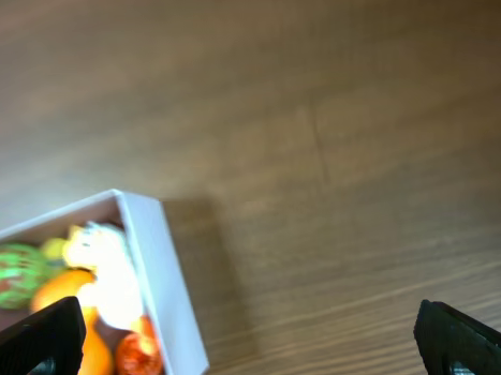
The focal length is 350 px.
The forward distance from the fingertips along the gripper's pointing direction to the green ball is 20 centimetres.
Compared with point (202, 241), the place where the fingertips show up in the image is lower.
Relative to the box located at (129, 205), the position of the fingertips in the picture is lower.
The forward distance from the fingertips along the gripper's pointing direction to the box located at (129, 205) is 22 centimetres.
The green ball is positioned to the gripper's left.
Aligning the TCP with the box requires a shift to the left.
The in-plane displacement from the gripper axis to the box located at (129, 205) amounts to 12 centimetres to the left and 8 centimetres down.
